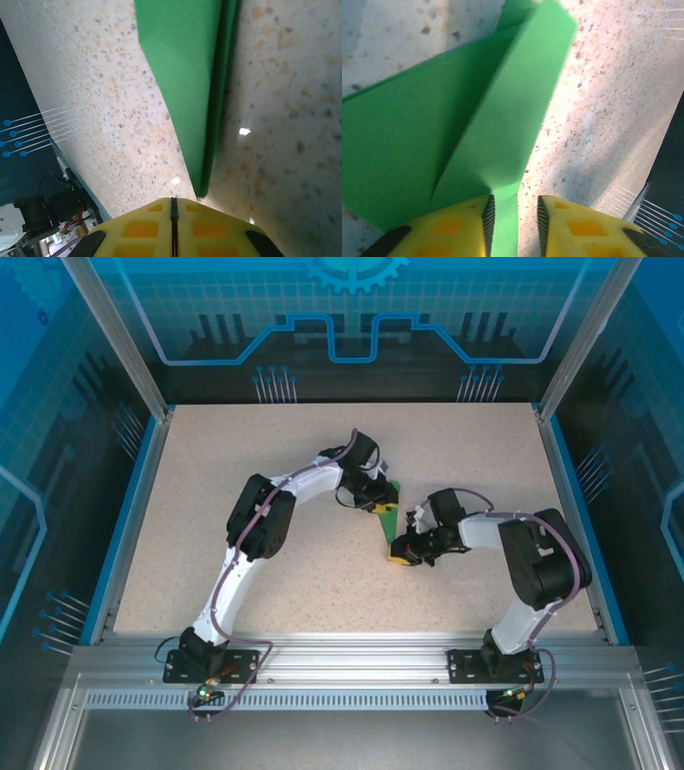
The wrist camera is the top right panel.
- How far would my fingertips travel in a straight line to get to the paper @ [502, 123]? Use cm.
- Close to 4.0 centimeters.
